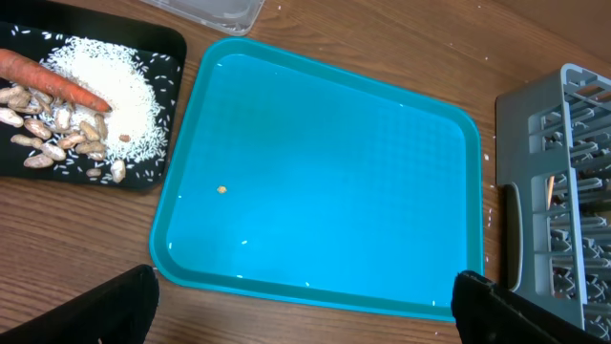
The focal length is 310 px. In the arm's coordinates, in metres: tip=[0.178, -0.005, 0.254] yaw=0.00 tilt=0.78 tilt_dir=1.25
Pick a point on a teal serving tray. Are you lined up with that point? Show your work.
Teal serving tray: pixel (319, 211)
Where the gripper would land if lowered vertically: (232, 265)
Gap right in the image: about 0.098 m
Gap up in the image: about 0.064 m
Image right, in the arm's axes = (cos(yaw), sin(yaw)) = (cos(0.00), sin(0.00)) = (1.000, 0.000)
Image up, in the arm's axes = (-sin(yaw), cos(yaw)) = (0.000, 1.000)
Move = gap right * image right + gap up * image up = 0.098 * (1.000, 0.000) + 0.064 * (0.000, 1.000) = (0.098, 0.064) m
New position = tip + move = (0.178, -0.005) + (0.098, 0.064) = (0.276, 0.059) m
Length of the move = sqrt(0.098^2 + 0.064^2) = 0.117 m
Lined up (within 0.02 m)? 0.117 >= 0.02, so no
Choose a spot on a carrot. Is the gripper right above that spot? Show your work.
Carrot: pixel (22, 71)
Where the gripper would land if lowered vertically: (232, 265)
Gap right in the image: about -0.214 m
Gap up in the image: about 0.177 m
Image right, in the arm's axes = (cos(yaw), sin(yaw)) = (cos(0.00), sin(0.00)) = (1.000, 0.000)
Image up, in the arm's axes = (-sin(yaw), cos(yaw)) = (0.000, 1.000)
Move = gap right * image right + gap up * image up = -0.214 * (1.000, 0.000) + 0.177 * (0.000, 1.000) = (-0.214, 0.177) m
New position = tip + move = (0.178, -0.005) + (-0.214, 0.177) = (-0.036, 0.172) m
Length of the move = sqrt((-0.214)^2 + 0.177^2) = 0.278 m
Lined up (within 0.02 m)? 0.278 >= 0.02, so no
